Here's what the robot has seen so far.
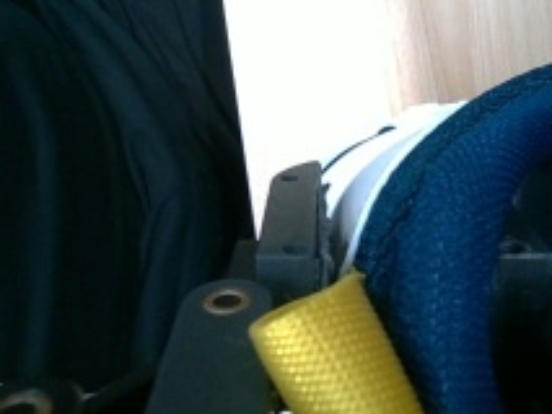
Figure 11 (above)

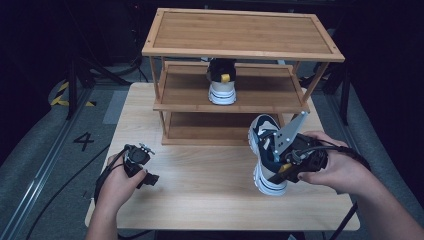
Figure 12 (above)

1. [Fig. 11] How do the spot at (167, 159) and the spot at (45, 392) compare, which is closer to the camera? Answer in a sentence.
Comparing how far the spot at (167, 159) and the spot at (45, 392) are from the camera, the nearer is the spot at (45, 392).
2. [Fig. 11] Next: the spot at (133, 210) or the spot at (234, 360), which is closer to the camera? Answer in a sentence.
Between the spot at (133, 210) and the spot at (234, 360), the lens is nearest to the spot at (234, 360).
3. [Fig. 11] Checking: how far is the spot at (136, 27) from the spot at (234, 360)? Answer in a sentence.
The straight-line distance between the spot at (136, 27) and the spot at (234, 360) is 13.8 inches.
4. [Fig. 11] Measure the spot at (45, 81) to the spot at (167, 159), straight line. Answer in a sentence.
The spot at (167, 159) lies at a distance from the spot at (45, 81) of about 3.2 inches.
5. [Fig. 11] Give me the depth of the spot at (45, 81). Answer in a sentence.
Along the camera's viewing axis, the spot at (45, 81) is 13.1 inches out.
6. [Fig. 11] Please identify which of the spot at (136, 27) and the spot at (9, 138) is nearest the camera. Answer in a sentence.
From the camera's viewpoint, the closer of the spot at (136, 27) and the spot at (9, 138) is the spot at (9, 138).
